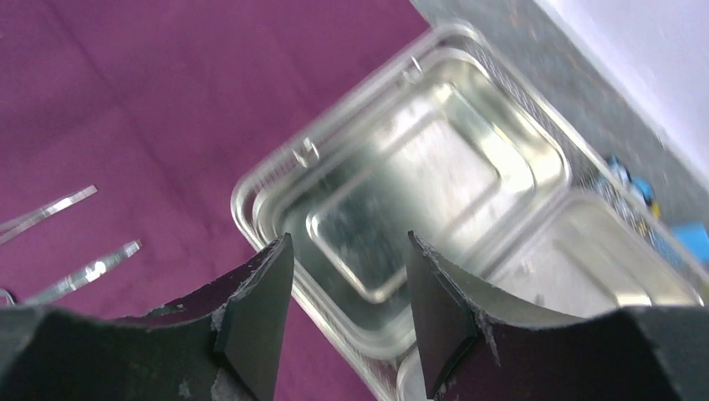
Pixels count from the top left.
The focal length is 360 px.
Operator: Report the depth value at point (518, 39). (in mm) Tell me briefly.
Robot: In this image, the depth of point (518, 39) is roughly 381 mm.
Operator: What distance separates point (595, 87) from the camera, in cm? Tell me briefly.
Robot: From the viewpoint of this photo, point (595, 87) is 37.9 cm away.
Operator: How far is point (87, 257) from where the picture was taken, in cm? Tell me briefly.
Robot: From the lens, point (87, 257) is about 30.5 cm away.
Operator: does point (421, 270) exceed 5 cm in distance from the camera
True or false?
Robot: true
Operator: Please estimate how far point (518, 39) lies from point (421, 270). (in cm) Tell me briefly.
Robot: Going straight from point (518, 39) to point (421, 270) covers 36.4 cm.
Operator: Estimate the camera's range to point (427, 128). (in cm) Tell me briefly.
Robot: Relative to the camera, point (427, 128) sits at a depth of 34.7 cm.
